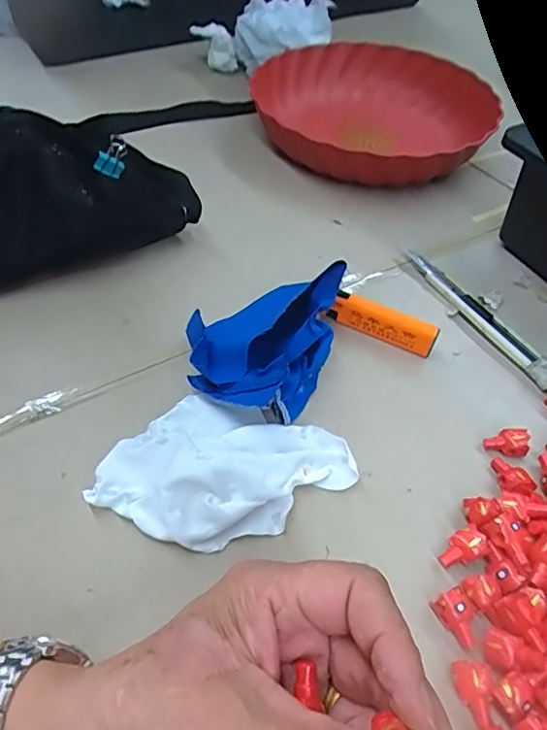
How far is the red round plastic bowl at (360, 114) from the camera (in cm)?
56.4
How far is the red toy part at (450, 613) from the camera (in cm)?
26.4
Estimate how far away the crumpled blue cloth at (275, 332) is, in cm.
35.4
